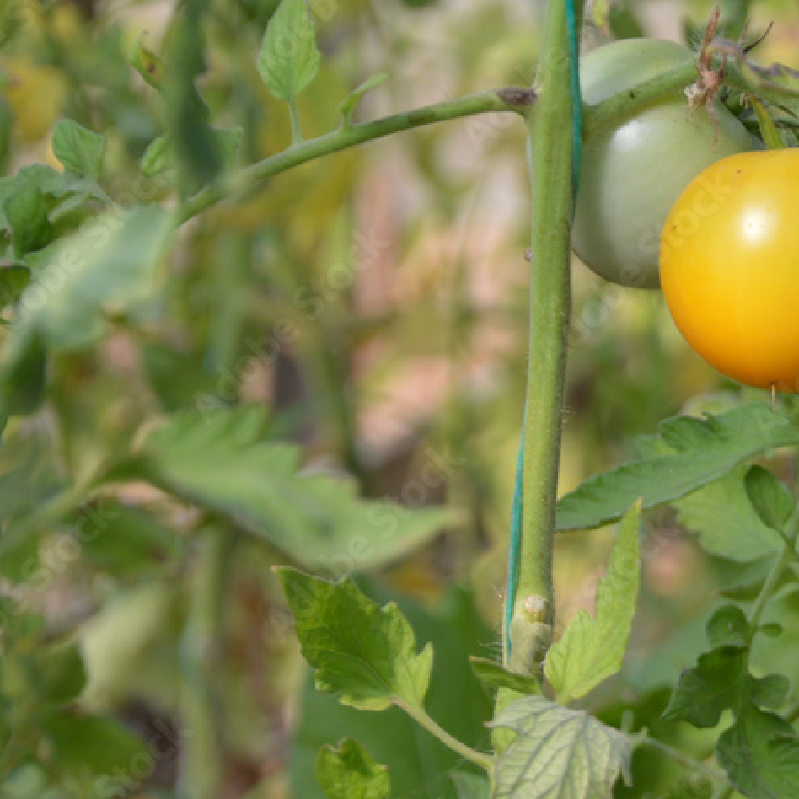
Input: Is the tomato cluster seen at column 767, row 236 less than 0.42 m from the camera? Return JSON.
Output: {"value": false}
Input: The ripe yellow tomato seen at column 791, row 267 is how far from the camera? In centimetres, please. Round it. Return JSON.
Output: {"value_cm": 60}
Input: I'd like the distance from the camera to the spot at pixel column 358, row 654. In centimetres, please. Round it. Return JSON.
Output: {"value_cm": 60}
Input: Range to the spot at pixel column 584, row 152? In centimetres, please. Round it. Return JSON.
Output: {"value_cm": 64}
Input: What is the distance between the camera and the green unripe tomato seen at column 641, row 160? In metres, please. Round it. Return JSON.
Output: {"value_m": 0.64}
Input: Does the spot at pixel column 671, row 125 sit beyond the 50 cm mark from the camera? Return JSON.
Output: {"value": true}
